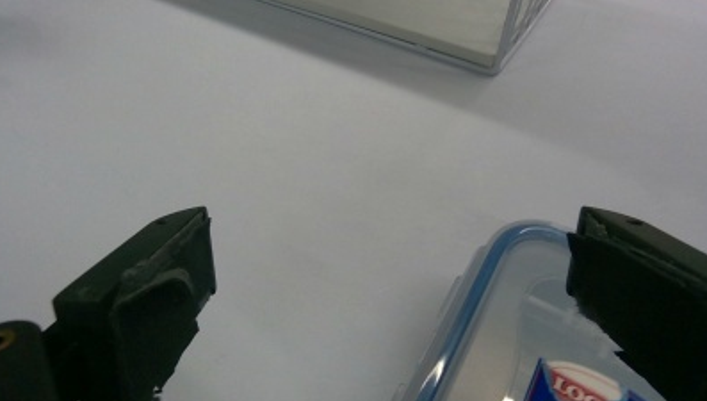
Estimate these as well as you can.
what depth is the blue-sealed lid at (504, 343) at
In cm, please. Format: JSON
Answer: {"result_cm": 16.7}
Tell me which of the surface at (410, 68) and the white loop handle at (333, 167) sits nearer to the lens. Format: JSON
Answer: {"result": null}
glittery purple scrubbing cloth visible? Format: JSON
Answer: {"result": false}
